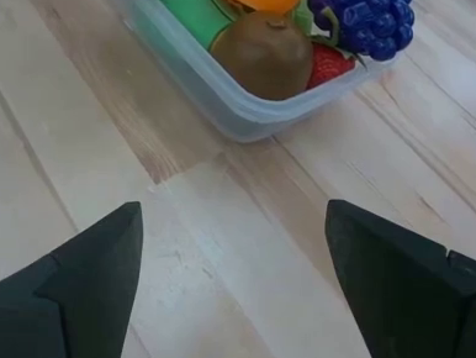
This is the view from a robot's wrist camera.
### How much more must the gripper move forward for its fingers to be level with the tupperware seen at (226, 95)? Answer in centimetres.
Around 8.6 centimetres forward.

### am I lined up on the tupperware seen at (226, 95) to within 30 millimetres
Yes

